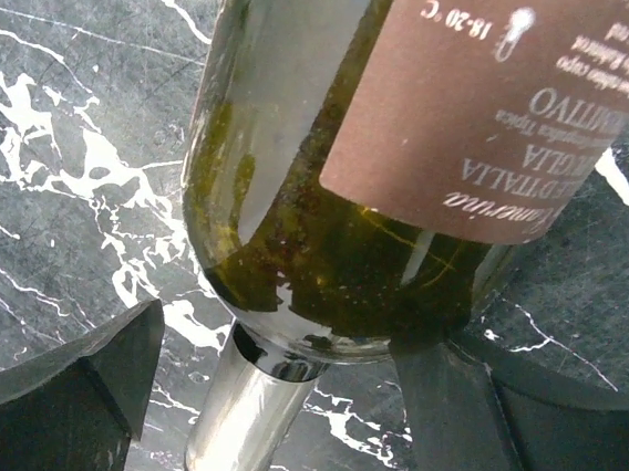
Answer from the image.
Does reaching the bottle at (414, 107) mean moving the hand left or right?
Right.
